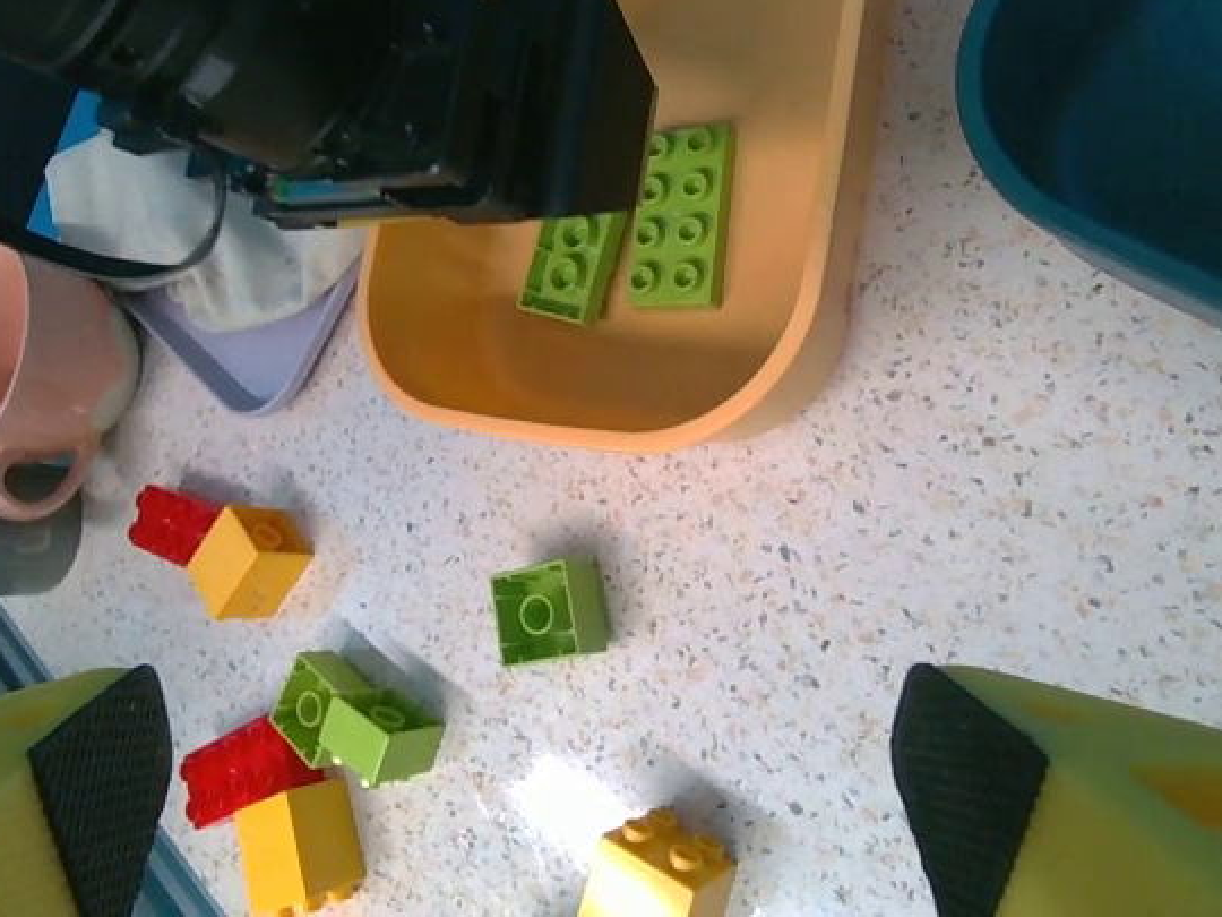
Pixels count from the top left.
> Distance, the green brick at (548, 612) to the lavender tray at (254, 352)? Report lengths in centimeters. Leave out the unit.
21.5
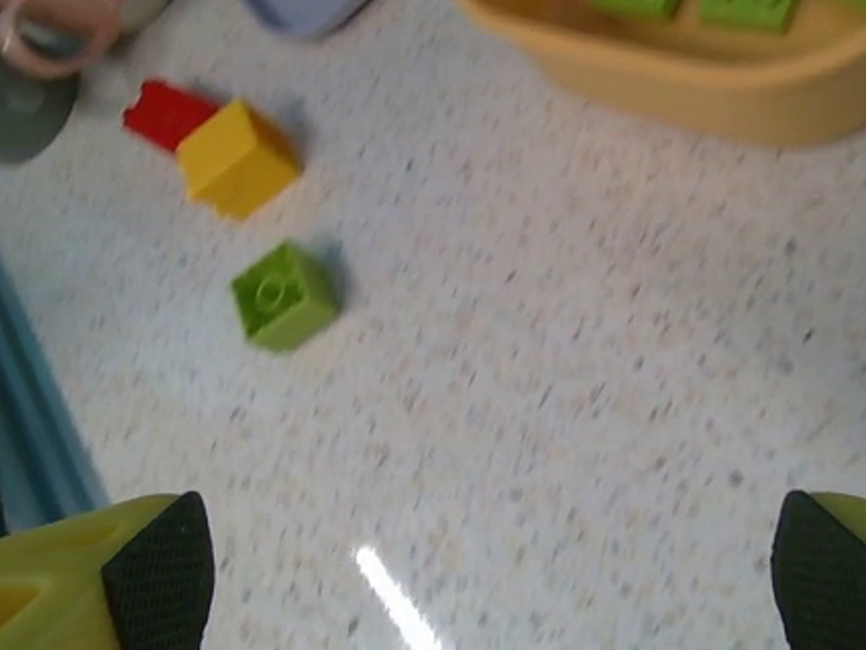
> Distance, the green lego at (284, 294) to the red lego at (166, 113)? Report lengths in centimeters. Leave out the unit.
13.8
